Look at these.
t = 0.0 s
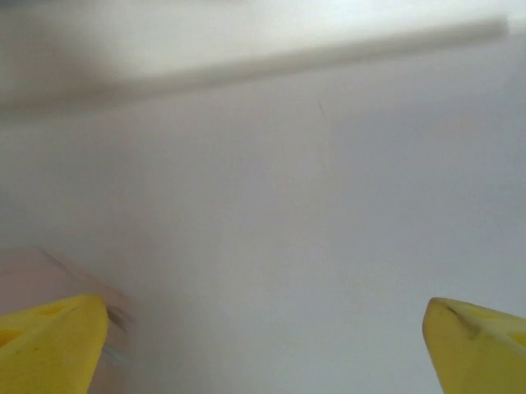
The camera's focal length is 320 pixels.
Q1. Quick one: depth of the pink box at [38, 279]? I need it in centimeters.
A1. 28.9 cm

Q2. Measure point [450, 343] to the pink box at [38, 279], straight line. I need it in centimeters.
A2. 32.7 cm

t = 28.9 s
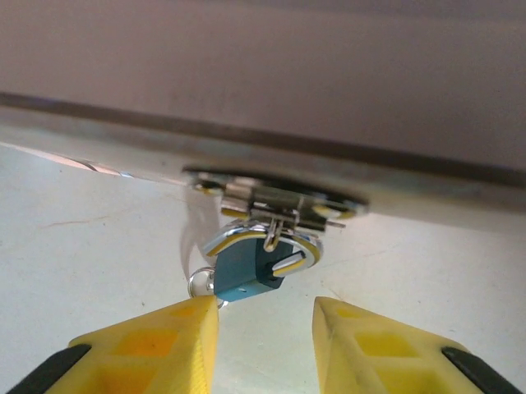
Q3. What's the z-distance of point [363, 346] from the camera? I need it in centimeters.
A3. 6.9 cm

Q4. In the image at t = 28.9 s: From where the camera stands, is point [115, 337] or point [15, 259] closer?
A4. Point [115, 337]

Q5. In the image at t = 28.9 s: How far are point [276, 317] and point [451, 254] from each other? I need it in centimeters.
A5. 6.1 cm

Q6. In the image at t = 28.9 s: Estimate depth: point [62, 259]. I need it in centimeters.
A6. 12.6 cm

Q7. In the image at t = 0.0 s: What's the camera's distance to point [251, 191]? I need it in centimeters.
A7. 30.6 cm

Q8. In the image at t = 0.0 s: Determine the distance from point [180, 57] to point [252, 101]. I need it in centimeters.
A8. 13.0 cm

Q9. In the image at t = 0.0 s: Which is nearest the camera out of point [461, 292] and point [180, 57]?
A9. Point [461, 292]

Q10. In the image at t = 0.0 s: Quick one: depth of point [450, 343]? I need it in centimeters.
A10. 8.3 cm

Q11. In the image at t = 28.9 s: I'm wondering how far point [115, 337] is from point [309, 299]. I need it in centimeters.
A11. 6.3 cm

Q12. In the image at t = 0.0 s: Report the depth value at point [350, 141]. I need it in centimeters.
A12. 31.9 cm

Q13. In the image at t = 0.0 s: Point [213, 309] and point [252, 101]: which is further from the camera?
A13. Point [252, 101]

